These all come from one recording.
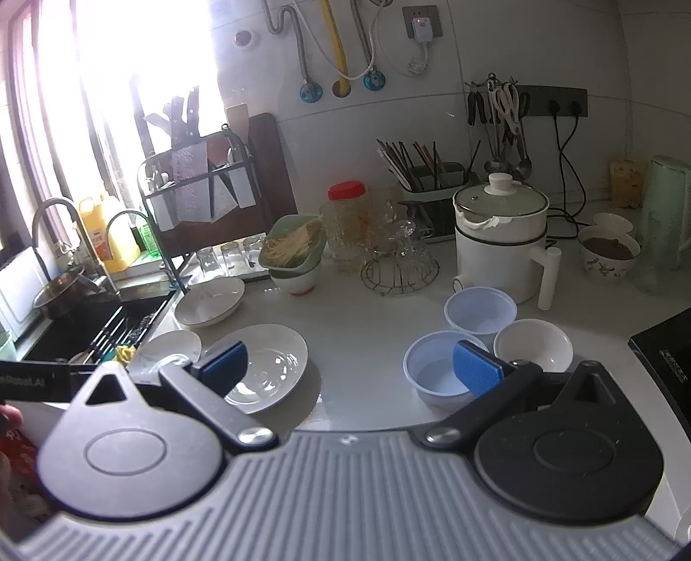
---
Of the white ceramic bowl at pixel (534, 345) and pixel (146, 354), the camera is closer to the white ceramic bowl at pixel (534, 345).
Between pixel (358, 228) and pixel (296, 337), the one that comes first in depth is pixel (296, 337).
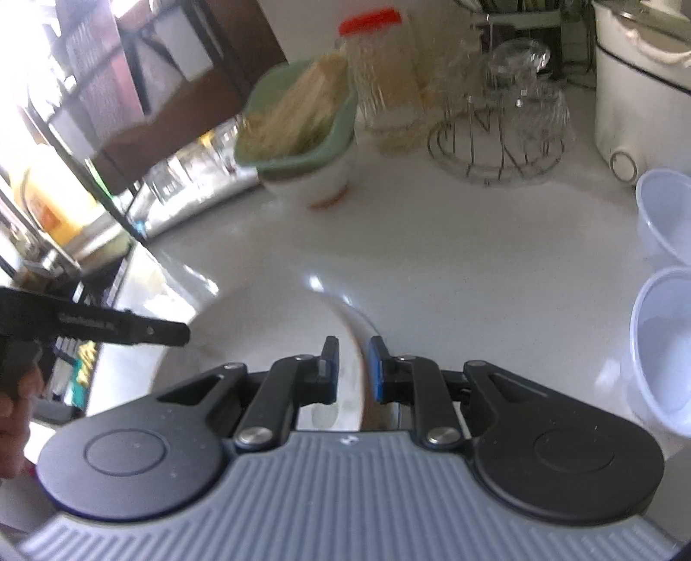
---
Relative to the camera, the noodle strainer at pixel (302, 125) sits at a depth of 10.8 in.
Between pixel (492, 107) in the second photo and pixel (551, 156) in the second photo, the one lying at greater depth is pixel (492, 107) in the second photo.
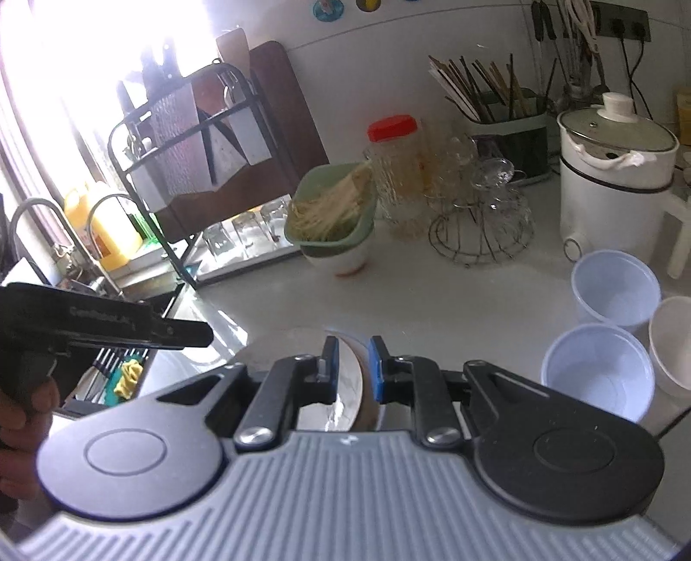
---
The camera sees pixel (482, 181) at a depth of 14.2 in.
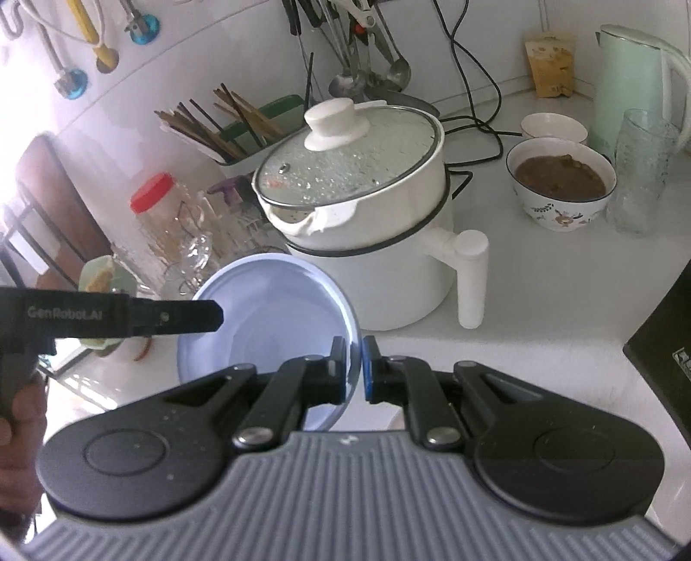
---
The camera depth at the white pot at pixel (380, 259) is 9.7 in.
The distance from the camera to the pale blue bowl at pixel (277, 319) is 6.9 in.
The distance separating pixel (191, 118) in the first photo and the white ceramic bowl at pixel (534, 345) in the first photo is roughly 30.1 in.
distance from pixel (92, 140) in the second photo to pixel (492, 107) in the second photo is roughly 22.2 in
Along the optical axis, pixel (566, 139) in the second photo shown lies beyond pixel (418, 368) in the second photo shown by 8.4 in.
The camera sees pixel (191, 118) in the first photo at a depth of 22.3 in.
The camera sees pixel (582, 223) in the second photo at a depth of 9.2 in.
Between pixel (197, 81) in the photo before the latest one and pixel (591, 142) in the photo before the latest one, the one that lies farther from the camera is pixel (197, 81) in the photo before the latest one.
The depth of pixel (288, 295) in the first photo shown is 27.1 in.
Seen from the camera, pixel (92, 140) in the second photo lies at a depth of 12.7 in.
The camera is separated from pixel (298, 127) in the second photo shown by 11.0 in.
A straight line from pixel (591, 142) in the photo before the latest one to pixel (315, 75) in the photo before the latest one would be 18.7 in long.
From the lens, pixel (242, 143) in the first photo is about 24.4 in away.
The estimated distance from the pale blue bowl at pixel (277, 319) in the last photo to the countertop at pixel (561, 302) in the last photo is 11.5 in.
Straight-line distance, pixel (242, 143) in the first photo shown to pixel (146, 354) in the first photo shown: 19.3 in.
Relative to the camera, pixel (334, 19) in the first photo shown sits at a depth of 23.1 in.
